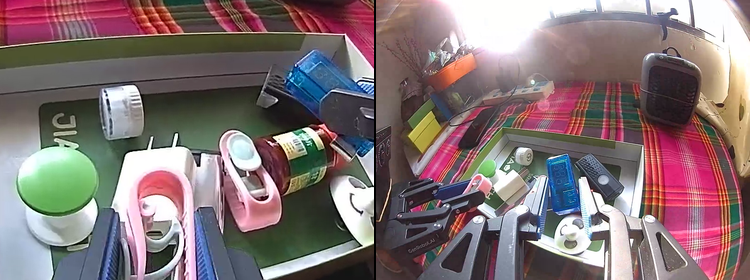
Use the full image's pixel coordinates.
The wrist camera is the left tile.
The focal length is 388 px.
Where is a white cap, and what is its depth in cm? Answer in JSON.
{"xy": [122, 112], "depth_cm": 19.1}
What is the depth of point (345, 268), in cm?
17.1
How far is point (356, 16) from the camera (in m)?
0.366
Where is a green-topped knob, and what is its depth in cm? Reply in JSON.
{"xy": [57, 181], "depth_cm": 14.9}
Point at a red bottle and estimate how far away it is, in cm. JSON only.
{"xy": [298, 162], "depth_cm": 17.6}
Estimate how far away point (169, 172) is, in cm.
12.5
